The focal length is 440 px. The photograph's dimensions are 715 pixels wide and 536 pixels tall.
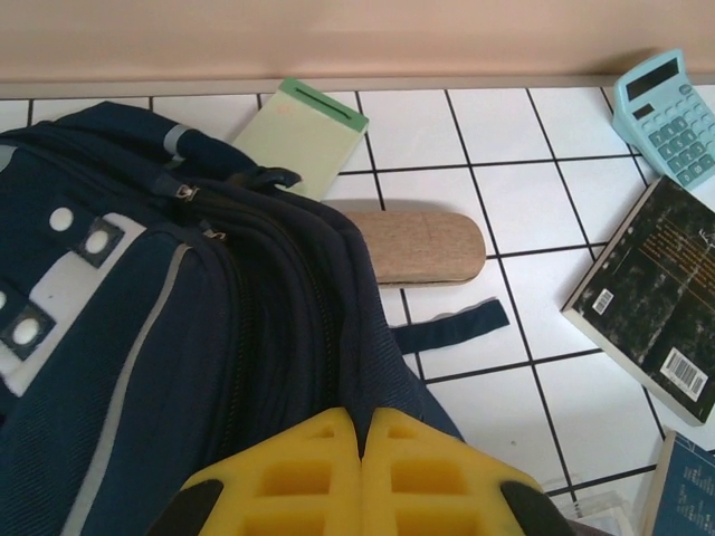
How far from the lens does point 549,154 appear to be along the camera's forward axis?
0.467 metres

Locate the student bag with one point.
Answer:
(246, 334)

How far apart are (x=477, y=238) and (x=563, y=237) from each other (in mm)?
113

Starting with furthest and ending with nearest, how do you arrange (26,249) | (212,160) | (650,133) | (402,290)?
(650,133)
(402,290)
(212,160)
(26,249)

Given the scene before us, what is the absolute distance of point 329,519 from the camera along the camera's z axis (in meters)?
0.057

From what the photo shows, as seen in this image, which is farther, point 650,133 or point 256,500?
point 650,133

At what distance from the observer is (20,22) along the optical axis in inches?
14.19

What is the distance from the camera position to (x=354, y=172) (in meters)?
0.418

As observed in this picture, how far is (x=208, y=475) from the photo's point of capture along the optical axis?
6.6cm

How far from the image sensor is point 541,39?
48.2 cm

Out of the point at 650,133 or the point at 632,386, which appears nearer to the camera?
the point at 632,386

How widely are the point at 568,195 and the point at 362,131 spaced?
22.1cm

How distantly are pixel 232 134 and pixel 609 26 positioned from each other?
1.394 ft

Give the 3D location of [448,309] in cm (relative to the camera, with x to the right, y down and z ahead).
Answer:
(8.1, 3.4, 38.3)

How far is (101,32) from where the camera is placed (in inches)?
14.98

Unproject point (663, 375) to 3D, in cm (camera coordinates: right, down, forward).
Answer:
(26.5, 9.1, 37.7)

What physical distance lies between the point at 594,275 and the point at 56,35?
1.702 feet

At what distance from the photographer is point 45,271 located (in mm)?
257
